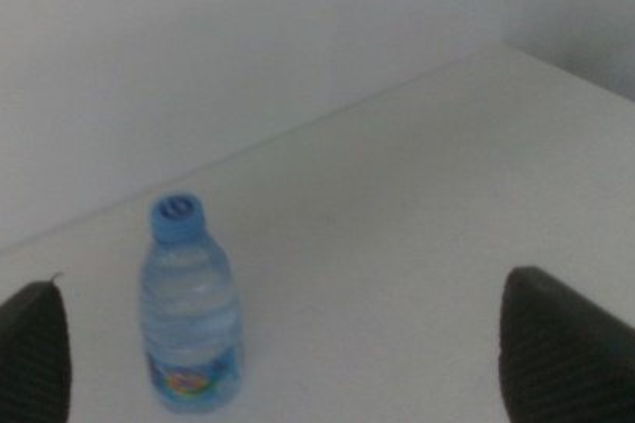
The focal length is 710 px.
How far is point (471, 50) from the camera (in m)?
0.87
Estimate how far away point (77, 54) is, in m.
0.57
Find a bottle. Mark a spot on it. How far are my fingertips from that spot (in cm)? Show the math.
Where the fingertips would meet: pixel (291, 318), depth ≈ 11.9 cm
Bottle: pixel (190, 306), depth ≈ 42.8 cm
Forward = object depth − fingertip depth = 42.8 − 11.9 = 30.9 cm
Right of the fingertips ≈ -5.2 cm
Down from the fingertips ≈ 6.7 cm
Straight-line distance = √(forward² + right² + down²) = √(30.9² + (-5.2)² + 6.7²) = 32.0 cm
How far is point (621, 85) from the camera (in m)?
0.95
